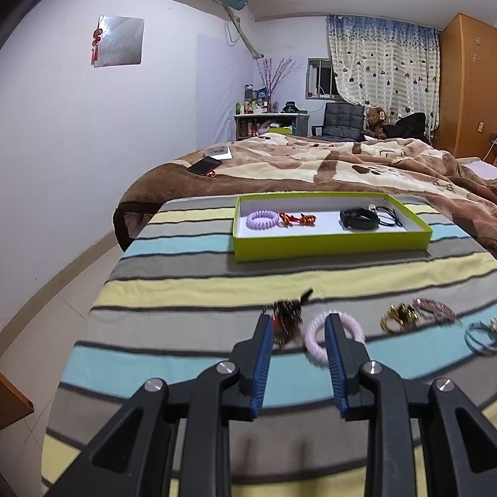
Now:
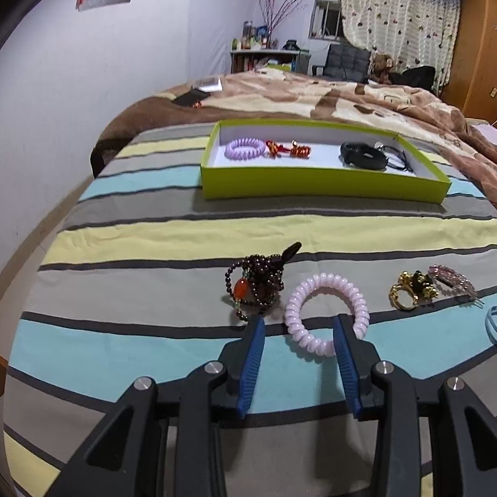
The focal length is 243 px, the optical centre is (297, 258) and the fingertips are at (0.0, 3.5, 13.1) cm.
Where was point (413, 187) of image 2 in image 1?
[400, 240]
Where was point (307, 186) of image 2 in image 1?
[315, 250]
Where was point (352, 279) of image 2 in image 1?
[352, 313]
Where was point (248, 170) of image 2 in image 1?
[269, 240]
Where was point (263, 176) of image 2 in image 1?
[281, 244]
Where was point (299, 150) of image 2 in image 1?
[306, 219]
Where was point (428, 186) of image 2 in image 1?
[413, 237]
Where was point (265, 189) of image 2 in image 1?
[283, 254]
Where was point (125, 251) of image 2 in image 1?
[177, 300]
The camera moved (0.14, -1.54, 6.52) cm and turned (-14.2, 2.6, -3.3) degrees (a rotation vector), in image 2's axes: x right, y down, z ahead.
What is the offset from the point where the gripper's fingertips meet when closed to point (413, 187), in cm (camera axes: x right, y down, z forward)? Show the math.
In image 1: (400, 240)
Lens distortion: too large to triangulate
Depth ≈ 23.7 cm
Right of the camera ≈ 12.7 cm
Down from the camera ≈ -7.9 cm
From the fingertips = (right, down, depth) - fingertips = (12.7, -7.9, 23.7) - (0.0, 3.5, 13.1) = (12.7, -11.4, 10.6) cm
Would the fingertips close on that exact spot? no
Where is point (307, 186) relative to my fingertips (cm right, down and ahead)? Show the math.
In image 1: (315, 250)
Lens distortion: small
Corrected for the turn = (315, 250) rotated by (14.2, -2.6, 3.3) degrees = (307, 189)
Parallax in y = 189 - 186 = 3 px, too small to triangulate
Depth ≈ 22.0 cm
Right of the camera ≈ 0.9 cm
Down from the camera ≈ -6.7 cm
From the fingertips = (right, down, depth) - fingertips = (0.9, -6.7, 22.0) - (0.0, 3.5, 13.1) = (0.9, -10.2, 8.9) cm
Would the fingertips close on that exact spot? no
